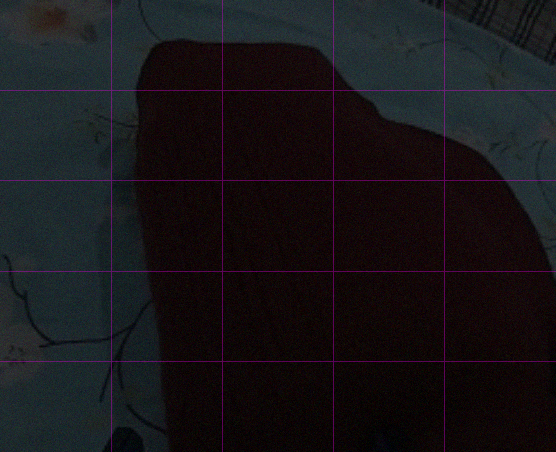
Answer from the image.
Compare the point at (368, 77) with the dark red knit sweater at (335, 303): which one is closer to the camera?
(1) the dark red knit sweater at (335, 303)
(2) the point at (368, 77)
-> 1
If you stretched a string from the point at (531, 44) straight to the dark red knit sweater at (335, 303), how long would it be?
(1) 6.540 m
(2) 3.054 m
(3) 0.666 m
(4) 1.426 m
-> 3
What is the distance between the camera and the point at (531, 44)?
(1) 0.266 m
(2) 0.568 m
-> 2
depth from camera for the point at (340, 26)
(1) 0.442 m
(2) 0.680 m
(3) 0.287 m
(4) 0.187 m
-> 1
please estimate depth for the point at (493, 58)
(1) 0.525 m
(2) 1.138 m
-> 1
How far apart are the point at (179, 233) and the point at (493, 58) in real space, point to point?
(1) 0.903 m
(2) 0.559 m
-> 2
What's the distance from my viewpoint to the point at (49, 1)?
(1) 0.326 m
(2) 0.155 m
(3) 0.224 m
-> 1
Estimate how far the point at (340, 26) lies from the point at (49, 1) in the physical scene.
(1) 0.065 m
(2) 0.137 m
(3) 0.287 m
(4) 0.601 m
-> 3
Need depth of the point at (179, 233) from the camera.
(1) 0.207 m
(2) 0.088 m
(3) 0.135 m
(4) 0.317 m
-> 3
